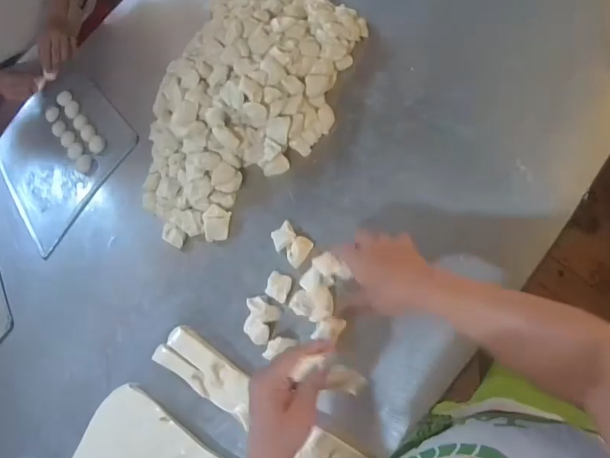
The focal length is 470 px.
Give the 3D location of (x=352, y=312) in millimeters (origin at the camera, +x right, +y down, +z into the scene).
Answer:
(68, 122, 673)

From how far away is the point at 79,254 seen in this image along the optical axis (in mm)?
860

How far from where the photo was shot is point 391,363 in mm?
643

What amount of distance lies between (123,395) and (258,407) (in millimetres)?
399

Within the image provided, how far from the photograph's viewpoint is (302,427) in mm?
429

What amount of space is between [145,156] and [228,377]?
0.464m

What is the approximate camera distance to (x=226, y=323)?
73.2cm

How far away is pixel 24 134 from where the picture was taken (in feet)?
3.217

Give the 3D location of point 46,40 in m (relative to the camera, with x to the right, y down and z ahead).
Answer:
(-0.636, -0.430, 0.923)

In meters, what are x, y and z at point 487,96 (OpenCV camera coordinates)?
(0.309, -0.231, 0.737)

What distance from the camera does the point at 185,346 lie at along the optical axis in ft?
2.293

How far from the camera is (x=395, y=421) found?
60.9cm

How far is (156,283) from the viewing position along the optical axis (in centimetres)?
79.9

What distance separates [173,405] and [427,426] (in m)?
0.448

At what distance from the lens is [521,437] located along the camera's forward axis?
34.6 centimetres
